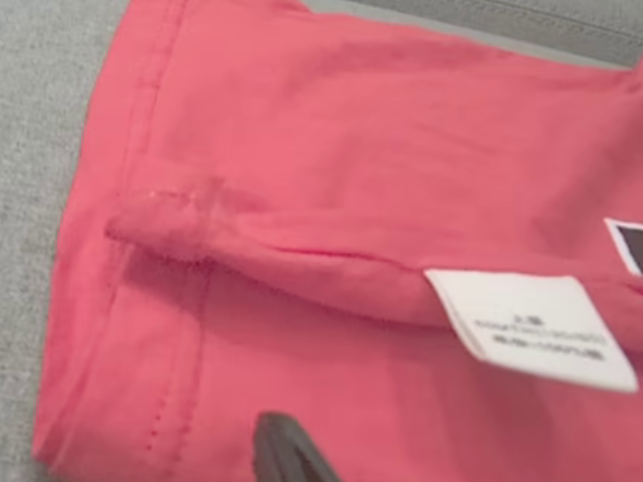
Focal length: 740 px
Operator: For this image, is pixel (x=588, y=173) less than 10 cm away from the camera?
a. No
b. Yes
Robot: a
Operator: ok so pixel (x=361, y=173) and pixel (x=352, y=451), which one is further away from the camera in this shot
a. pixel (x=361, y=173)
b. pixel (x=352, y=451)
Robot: a
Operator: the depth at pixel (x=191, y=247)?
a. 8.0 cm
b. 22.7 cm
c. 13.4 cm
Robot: c
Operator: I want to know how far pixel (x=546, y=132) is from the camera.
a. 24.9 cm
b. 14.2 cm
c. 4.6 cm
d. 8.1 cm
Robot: a
